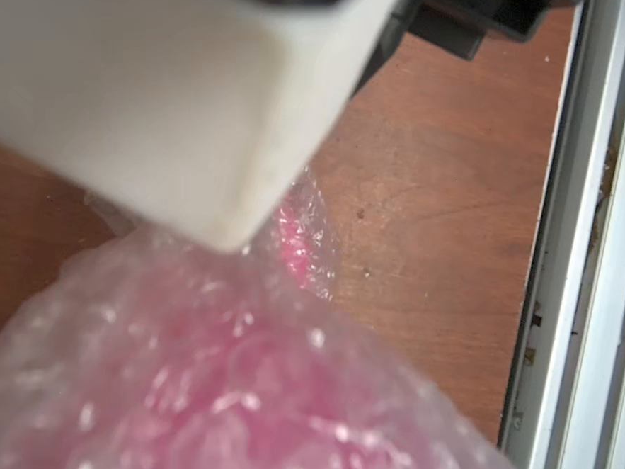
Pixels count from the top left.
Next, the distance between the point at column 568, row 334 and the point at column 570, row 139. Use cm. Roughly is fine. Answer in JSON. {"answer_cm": 10}
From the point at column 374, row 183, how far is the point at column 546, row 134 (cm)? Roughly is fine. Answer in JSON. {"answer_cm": 10}
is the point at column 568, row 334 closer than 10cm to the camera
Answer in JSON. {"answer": false}
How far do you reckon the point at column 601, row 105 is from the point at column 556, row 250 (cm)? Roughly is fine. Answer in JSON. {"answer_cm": 8}
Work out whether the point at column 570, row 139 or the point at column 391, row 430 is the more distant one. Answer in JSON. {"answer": "point at column 570, row 139"}
